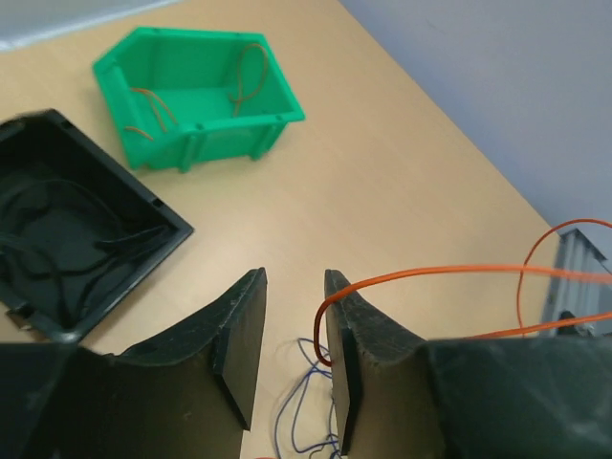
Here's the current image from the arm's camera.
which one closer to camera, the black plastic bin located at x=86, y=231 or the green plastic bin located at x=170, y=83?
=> the black plastic bin
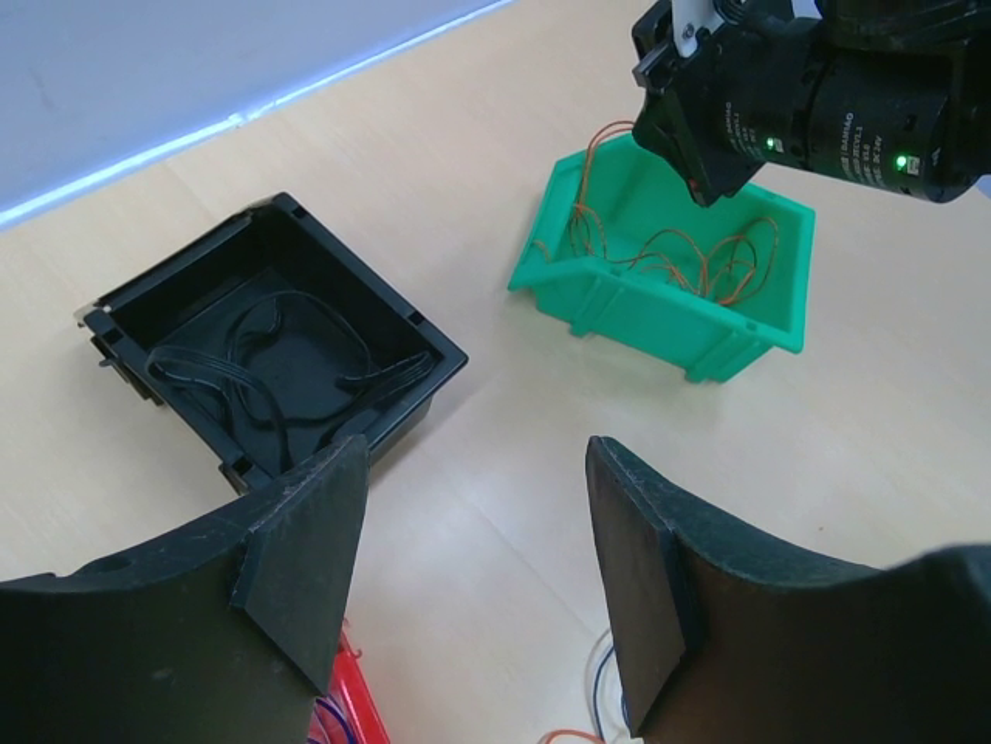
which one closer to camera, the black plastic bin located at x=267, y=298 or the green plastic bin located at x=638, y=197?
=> the black plastic bin
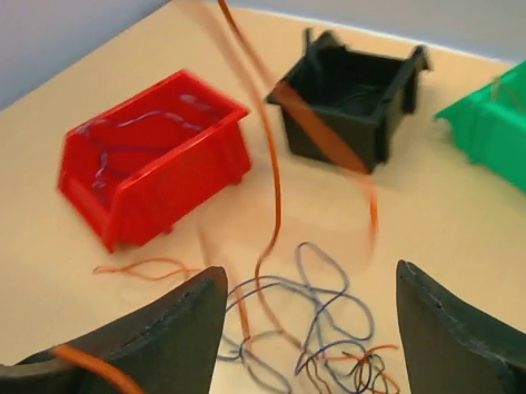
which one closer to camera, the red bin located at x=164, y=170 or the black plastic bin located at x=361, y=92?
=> the red bin
